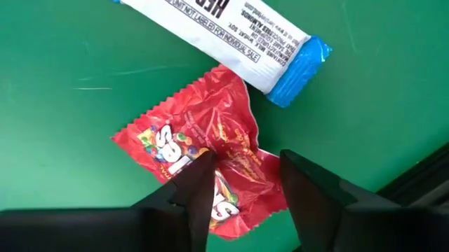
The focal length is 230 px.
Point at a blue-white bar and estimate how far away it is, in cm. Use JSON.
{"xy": [224, 35], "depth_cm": 9.1}
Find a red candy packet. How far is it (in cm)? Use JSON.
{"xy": [203, 146], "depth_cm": 10.3}
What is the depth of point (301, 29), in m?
0.099
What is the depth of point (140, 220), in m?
0.036
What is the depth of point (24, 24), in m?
0.094
